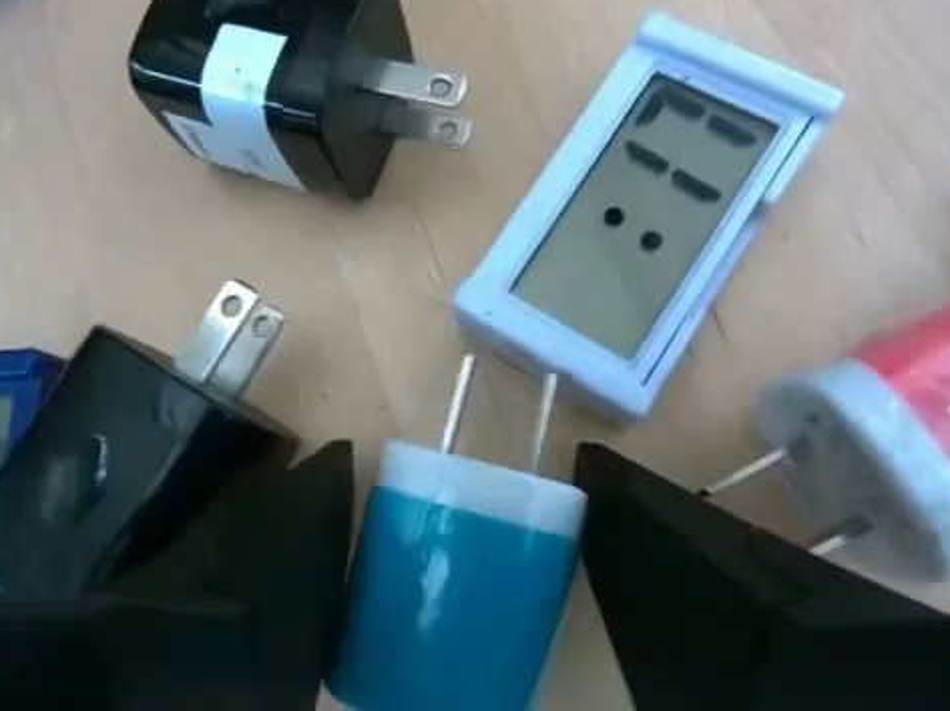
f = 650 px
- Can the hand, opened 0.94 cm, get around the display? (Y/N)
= N
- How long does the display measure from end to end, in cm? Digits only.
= 4
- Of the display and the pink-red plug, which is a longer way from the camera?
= display
